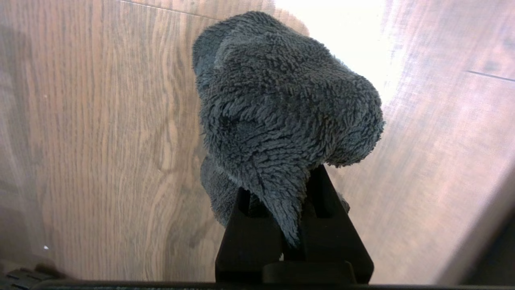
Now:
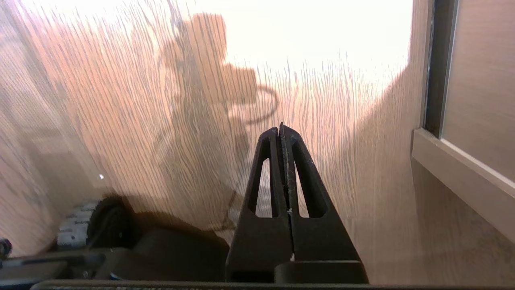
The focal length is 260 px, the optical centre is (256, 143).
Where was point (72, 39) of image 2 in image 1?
[75, 115]
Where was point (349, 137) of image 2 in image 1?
out of view
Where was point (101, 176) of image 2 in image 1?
[46, 247]
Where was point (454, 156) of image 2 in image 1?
out of view
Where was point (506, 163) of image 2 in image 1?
out of view
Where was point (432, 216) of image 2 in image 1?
out of view
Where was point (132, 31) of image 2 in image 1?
[147, 138]
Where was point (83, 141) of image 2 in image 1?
[41, 209]
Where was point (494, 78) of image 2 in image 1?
out of view
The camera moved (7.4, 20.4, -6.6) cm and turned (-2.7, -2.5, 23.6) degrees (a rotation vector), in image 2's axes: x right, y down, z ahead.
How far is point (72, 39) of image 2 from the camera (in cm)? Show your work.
Same point in image 1: (75, 115)
Lens distortion: small
Corrected for the turn = (75, 115) rotated by (2.7, 2.5, -23.6) degrees = (93, 174)
Disparity in y = 174 − 39 = 135 px
Pixels from centre = 174 − 143 = 31 px
Depth = (focal length × move down − pixels from centre × move ahead) ÷ disparity = (260 × 20.4 − 31 × (-6.6)) ÷ 135 = (5304 − (-204.6)) ÷ 135 = 5508.6 ÷ 135 = 40.8 cm
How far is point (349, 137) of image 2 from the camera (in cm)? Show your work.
Same point in image 1: out of view, so can't triangulate
Depth ≈ 47.5 cm
